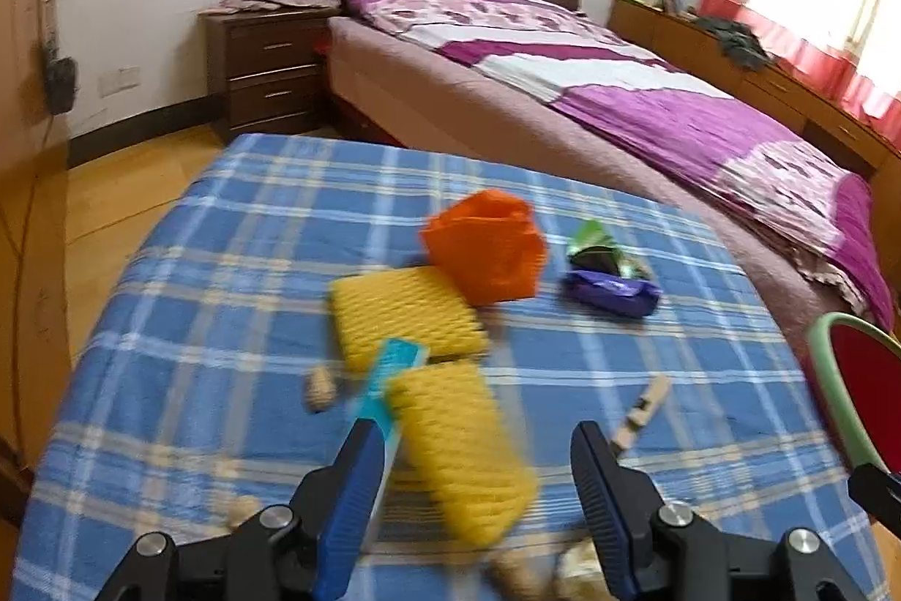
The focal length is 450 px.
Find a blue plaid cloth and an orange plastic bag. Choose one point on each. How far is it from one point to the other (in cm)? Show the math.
Blue plaid cloth: at (181, 413), depth ~ 19.7 cm
Orange plastic bag: at (486, 241), depth ~ 26.7 cm
Offset across the image ~ 19.0 cm
Depth offset = 26.7 - 19.7 = 7.0 cm
Straight-line distance = sqrt(offset across the image**2 + depth offset**2) = sqrt(19.0**2 + 7.0**2) = 20.2 cm
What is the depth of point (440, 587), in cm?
17.5
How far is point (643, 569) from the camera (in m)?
0.067
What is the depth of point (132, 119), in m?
1.269
